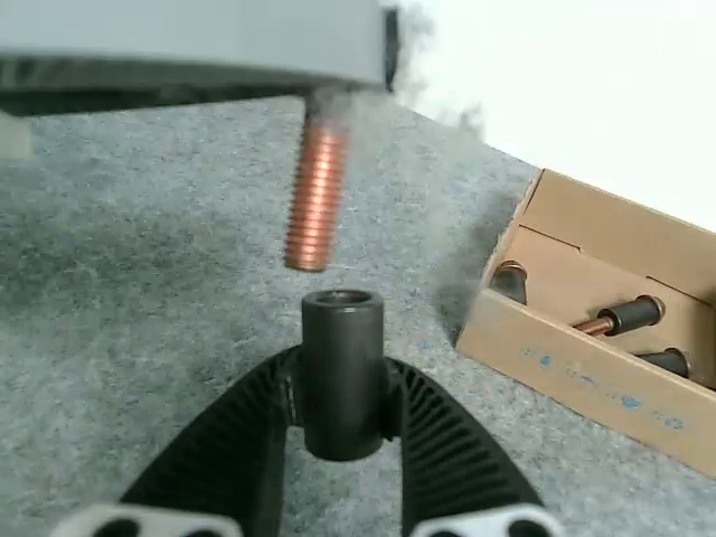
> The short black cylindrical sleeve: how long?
approximately 40 mm
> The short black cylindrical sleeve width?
approximately 22 mm
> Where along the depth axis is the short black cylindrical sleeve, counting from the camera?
approximately 112 mm
